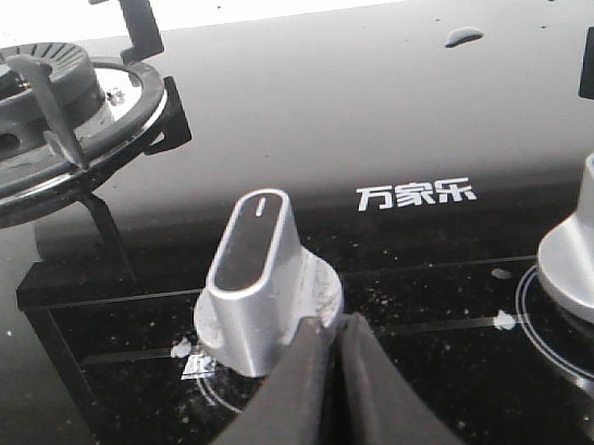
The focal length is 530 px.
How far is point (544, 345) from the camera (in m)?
0.156
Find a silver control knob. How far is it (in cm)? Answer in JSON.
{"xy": [262, 279], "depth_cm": 13.0}
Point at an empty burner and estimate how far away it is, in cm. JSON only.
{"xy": [50, 106], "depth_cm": 24.9}
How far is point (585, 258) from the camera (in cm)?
14.6
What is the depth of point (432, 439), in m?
0.071
